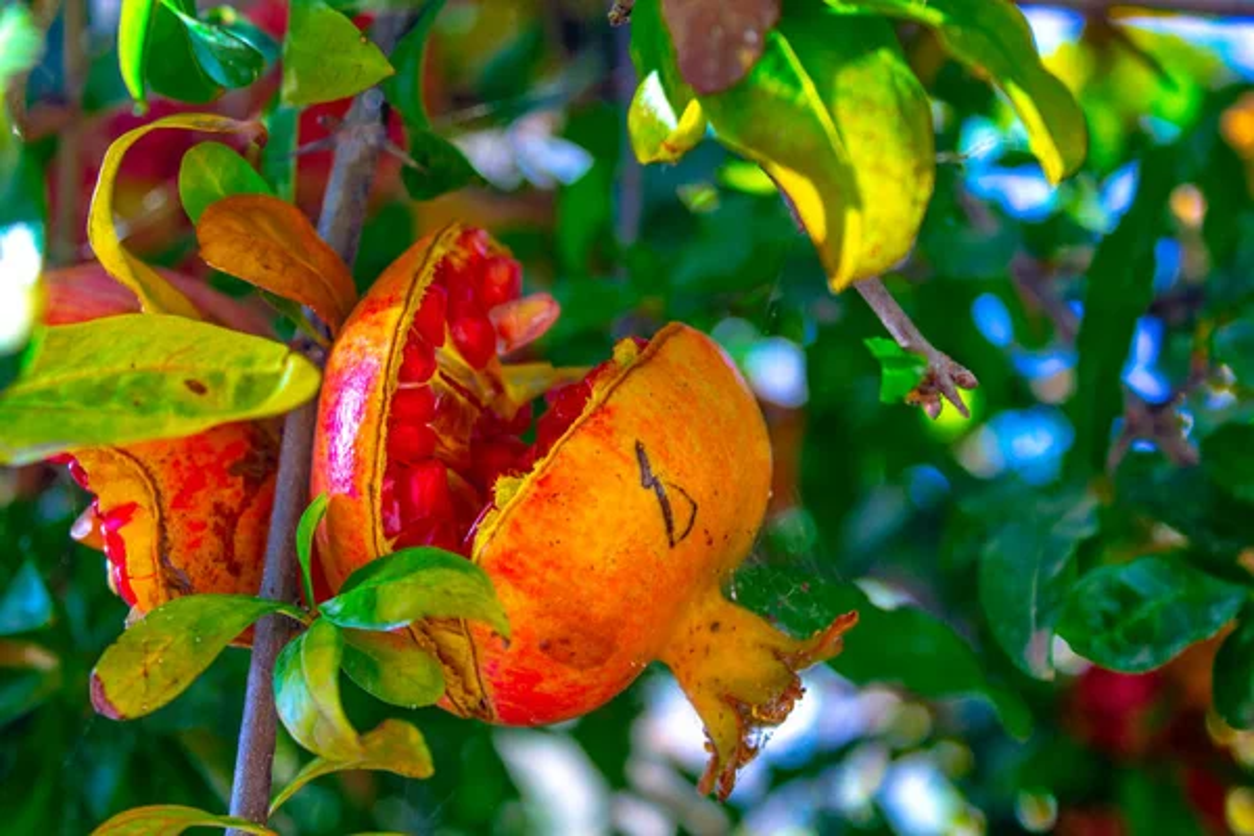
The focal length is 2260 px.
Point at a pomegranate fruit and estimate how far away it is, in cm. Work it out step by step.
Position in the image: (559, 502)
Edges: (354, 314), (784, 715)
Size in pixels = sqrt((784 - 354)^2 + (715 - 314)^2) = 588 px
Actual size: about 9.7 cm
Depth = focal length * actual size / size in pixels = 2260 * 9.7 / 588 = 37.3 cm
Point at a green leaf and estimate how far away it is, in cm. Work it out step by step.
Position in the image: (1119, 308)
Edges: (1077, 471), (1156, 149)
Size in pixels = sqrt((1156 - 1077)^2 + (471 - 149)^2) = 332 px
Actual size: about 7.6 cm
Depth = focal length * actual size / size in pixels = 2260 * 7.6 / 332 = 51.7 cm
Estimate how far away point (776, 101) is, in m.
0.332
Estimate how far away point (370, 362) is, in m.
0.370
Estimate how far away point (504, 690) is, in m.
0.372
